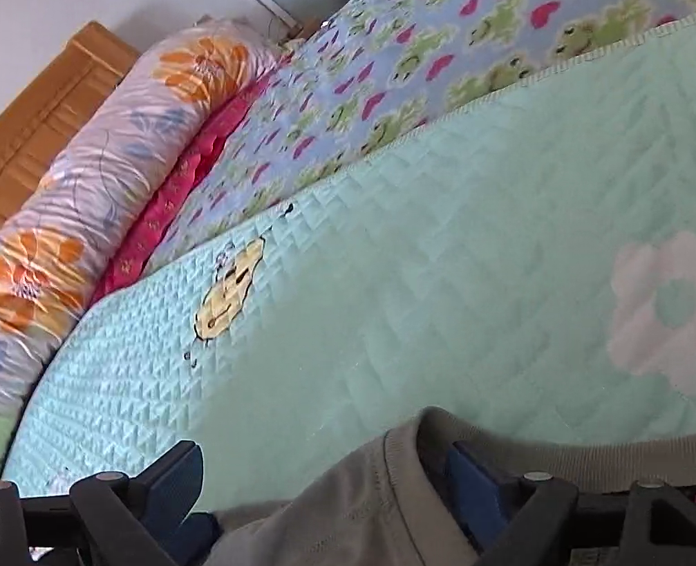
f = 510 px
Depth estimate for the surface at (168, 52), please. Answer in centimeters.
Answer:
approx. 99.3 cm
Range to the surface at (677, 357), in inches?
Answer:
approx. 4.6 in
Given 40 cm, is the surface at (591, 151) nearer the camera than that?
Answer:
yes
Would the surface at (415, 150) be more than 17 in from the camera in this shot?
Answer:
no
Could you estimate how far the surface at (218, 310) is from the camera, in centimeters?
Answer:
approx. 38.8 cm
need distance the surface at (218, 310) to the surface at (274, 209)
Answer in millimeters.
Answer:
approx. 103 mm
